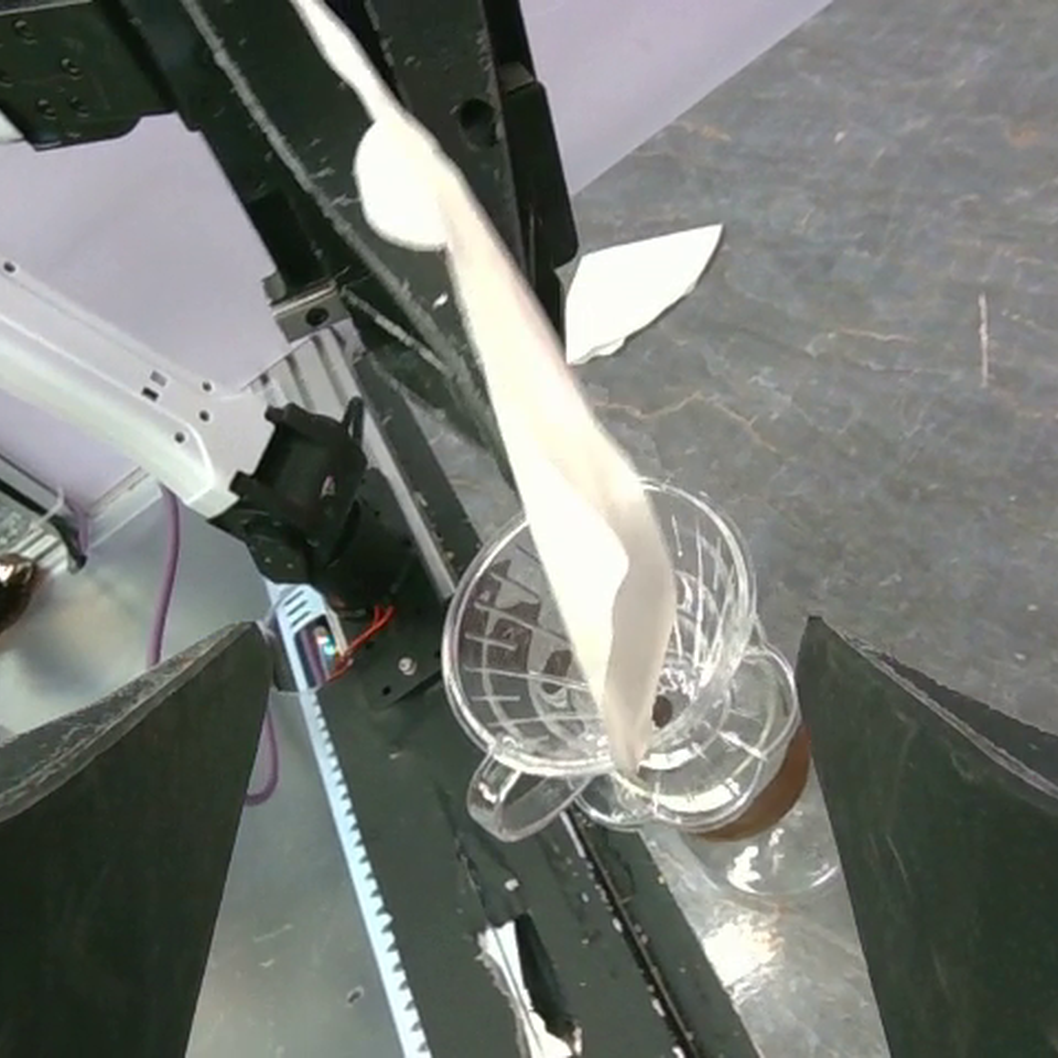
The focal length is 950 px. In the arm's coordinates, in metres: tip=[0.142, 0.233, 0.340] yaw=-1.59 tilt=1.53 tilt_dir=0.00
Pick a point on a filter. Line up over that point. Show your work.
Filter: pixel (538, 441)
Spot straight below the gripper: (596, 708)
Offset right in the image ≈ 0.011 m (measured parallel to the ground, though from here the point appears left of the landing spot)
Offset up in the image ≈ 0.024 m
Image right, in the arm's axes = (cos(yaw), sin(yaw)) = (cos(-1.59), sin(-1.59)) = (-0.019, -1.000)
Image up, in the arm's axes = (-sin(yaw), cos(yaw)) = (1.000, -0.019)
Move = offset right * image right + offset up * image up = 0.011 * (-0.019, -1.000) + 0.024 * (1.000, -0.019) = (0.024, -0.011) m
Goal = tip + move = (0.142, 0.233) + (0.024, -0.011) = (0.166, 0.222) m
Length of the move = sqrt(0.024^2 + (-0.011)^2) = 0.026 m
Lined up already (within 0.02 m)? 0.026 >= 0.02, so no
